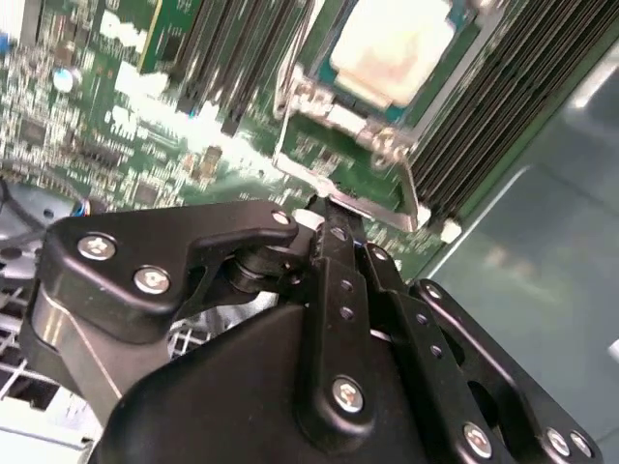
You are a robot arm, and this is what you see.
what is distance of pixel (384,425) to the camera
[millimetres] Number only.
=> 68
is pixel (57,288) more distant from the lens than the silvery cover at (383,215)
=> No
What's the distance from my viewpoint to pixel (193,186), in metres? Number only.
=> 0.201
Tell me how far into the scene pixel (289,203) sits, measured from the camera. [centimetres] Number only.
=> 20.9
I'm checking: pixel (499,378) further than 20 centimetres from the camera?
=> No
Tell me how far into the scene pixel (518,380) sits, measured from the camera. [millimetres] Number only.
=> 93
